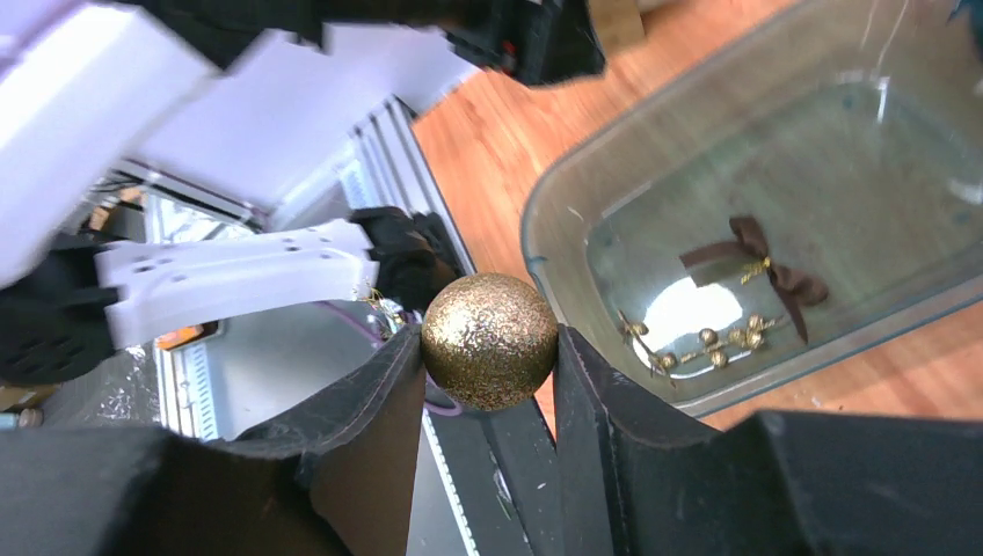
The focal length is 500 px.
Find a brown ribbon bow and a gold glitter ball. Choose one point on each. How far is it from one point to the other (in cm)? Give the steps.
Brown ribbon bow: at (800, 289), depth ~ 39.9 cm
Gold glitter ball: at (489, 335), depth ~ 12.9 cm
Gap in the image plane ~ 25.3 cm
Depth gap = 39.9 - 12.9 = 27.0 cm
Distance = sqrt(gap in the image plane**2 + depth gap**2) = sqrt(25.3**2 + 27.0**2) = 37.0 cm
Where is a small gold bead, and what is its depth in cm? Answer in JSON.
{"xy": [718, 358], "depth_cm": 42.4}
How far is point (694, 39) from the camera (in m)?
0.513
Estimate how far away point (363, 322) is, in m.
0.633
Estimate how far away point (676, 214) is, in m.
0.477
